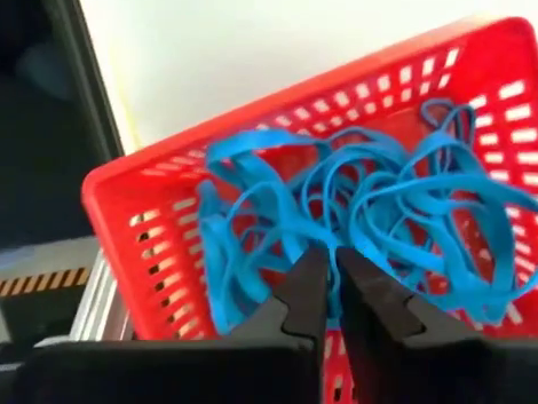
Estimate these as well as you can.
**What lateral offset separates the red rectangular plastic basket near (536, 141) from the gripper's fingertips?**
right 5.9 cm

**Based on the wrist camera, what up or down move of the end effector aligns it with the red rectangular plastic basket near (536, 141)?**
up 3.4 cm

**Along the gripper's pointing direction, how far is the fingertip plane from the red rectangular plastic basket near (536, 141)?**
approximately 1.1 cm

